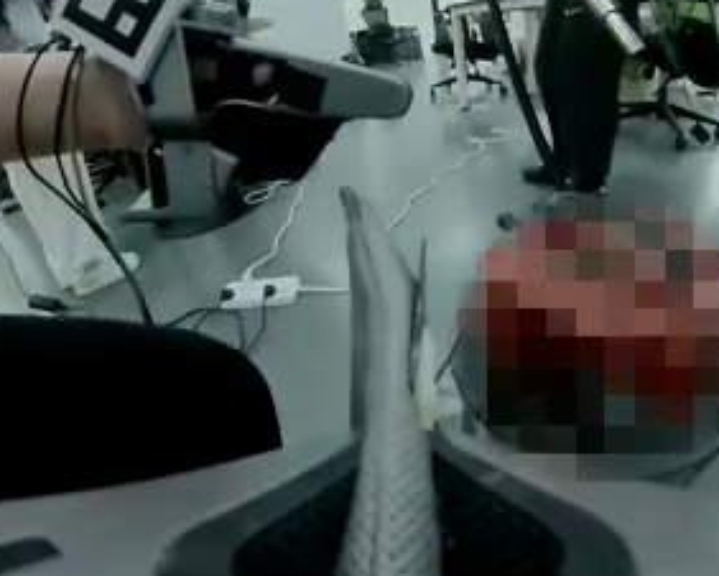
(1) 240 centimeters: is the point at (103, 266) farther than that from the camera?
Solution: No
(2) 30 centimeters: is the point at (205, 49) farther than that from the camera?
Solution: No
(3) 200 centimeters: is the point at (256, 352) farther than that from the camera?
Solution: No
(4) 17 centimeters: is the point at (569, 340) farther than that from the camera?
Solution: Yes
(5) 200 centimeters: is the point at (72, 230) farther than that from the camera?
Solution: No
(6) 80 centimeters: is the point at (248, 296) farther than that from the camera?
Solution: Yes
